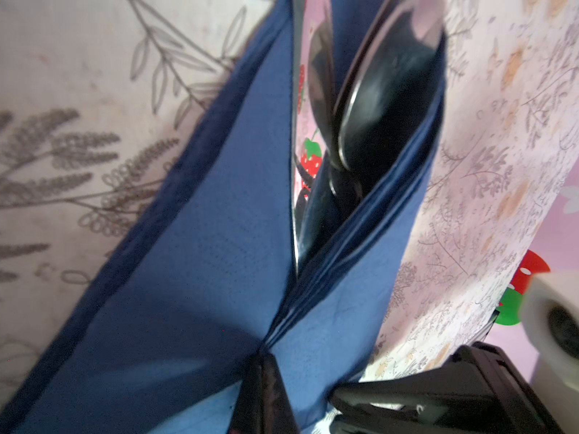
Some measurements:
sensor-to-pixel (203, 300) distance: 7 centimeters
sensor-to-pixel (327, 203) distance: 9 centimeters
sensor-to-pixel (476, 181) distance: 19 centimeters
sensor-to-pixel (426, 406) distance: 14 centimeters
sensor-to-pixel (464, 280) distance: 27 centimeters
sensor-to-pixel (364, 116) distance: 8 centimeters
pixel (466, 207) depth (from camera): 19 centimeters
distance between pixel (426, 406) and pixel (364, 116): 15 centimeters
